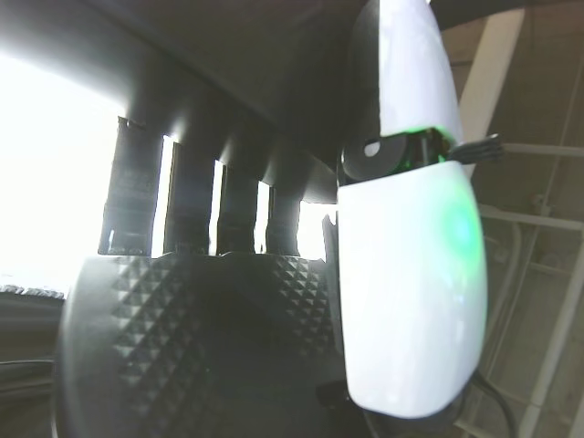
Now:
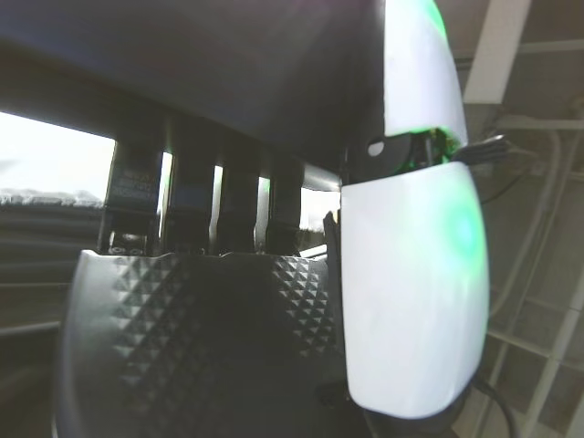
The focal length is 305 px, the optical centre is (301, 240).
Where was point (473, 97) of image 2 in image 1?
hidden
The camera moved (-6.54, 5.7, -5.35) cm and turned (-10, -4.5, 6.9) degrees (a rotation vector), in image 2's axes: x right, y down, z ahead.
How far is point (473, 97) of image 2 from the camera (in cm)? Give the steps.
In image 1: hidden, so can't triangulate
Estimated depth ≈ 151.4 cm
